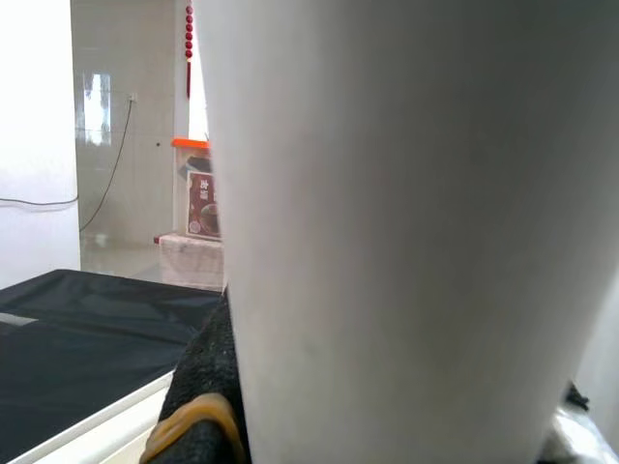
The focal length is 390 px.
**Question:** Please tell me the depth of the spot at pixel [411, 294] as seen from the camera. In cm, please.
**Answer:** 5.0 centimetres

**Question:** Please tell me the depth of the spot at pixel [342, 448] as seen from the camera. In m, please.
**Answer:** 0.060 metres

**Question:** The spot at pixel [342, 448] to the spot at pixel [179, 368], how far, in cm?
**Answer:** 3.1 centimetres

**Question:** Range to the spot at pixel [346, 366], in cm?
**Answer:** 5.5 centimetres

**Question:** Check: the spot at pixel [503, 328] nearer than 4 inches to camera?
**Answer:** yes

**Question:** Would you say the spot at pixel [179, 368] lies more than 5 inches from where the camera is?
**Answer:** no

